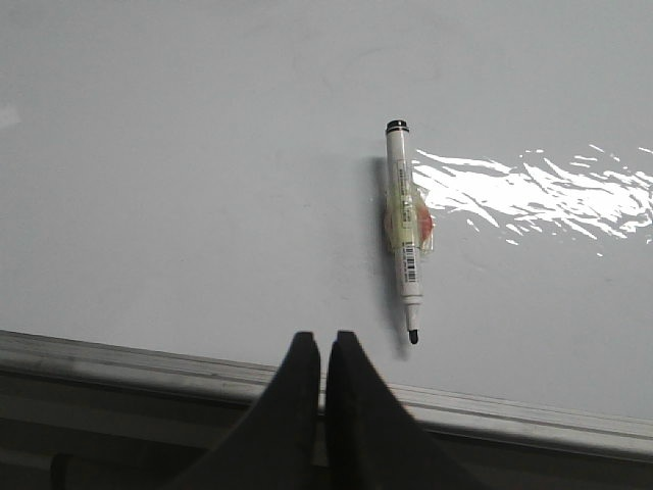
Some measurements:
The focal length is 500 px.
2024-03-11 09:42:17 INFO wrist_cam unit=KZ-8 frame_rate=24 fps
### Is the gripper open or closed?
Nearly closed, with a small gap

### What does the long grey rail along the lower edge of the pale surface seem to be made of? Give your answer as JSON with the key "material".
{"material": "metal"}

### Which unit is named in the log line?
KZ-8

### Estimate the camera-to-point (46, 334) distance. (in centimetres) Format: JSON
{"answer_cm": 29.1}

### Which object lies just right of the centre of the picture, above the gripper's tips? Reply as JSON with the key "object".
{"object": "marker"}

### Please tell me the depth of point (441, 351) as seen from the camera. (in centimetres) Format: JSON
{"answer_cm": 29.4}

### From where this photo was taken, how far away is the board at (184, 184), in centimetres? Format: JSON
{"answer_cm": 32.8}

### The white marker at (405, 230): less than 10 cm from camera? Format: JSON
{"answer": false}

